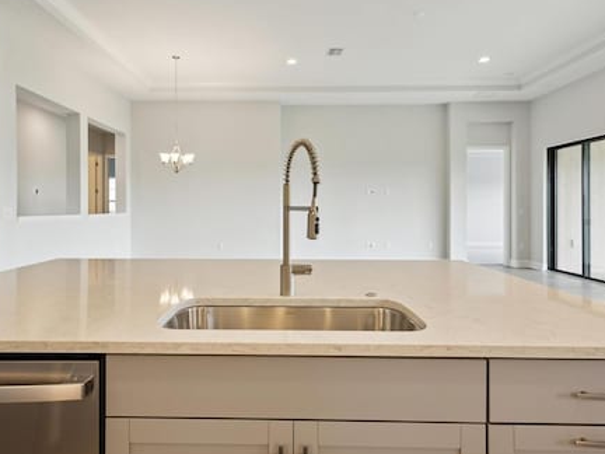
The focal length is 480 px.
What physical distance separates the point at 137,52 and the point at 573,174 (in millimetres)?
6484

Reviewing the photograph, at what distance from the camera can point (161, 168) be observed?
7.93m

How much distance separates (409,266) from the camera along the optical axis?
2.16 meters

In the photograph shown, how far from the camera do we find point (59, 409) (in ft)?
3.09

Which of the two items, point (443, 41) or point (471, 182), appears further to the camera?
point (471, 182)

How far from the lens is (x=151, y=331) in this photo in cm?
102

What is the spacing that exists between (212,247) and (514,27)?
17.4ft

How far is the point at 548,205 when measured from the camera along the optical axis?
8.03m

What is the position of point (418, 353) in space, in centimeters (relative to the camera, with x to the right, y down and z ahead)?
(22, 25, 96)

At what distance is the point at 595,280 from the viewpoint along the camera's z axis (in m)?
6.97

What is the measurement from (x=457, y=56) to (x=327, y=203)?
11.0 feet

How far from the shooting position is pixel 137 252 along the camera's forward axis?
8055 mm

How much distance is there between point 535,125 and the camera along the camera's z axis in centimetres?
818

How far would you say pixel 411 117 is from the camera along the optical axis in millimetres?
8547

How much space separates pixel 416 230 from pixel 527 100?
285 cm

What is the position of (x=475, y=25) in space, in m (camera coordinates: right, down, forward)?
(1.81, -2.11, 5.05)

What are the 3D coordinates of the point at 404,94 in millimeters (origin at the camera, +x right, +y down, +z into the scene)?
(1626, -2139, 7736)

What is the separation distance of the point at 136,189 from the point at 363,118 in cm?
415

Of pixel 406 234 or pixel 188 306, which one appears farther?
pixel 406 234

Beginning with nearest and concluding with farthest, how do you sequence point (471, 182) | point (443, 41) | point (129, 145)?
point (443, 41), point (129, 145), point (471, 182)

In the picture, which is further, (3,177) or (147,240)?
(147,240)

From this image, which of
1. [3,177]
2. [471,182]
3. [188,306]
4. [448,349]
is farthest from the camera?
[471,182]

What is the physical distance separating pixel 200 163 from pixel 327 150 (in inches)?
88.2
